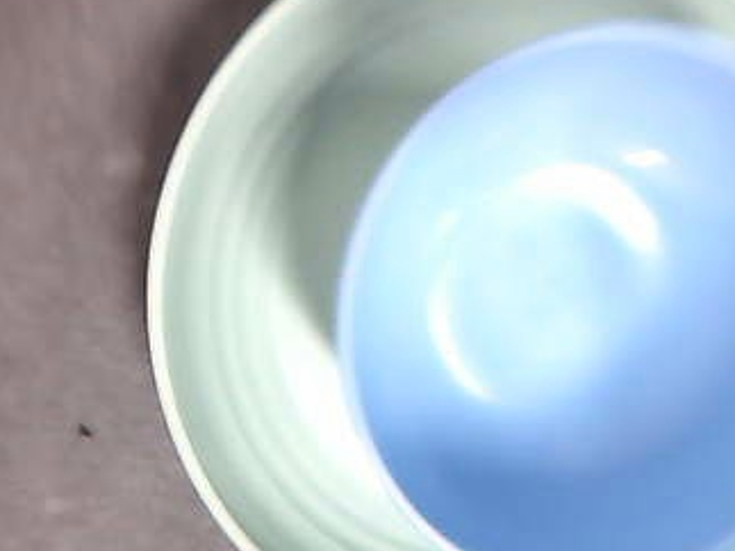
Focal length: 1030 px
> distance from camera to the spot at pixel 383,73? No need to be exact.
Around 11 in
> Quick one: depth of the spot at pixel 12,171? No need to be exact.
Around 11 in
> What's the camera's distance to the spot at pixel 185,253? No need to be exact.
Around 10 in
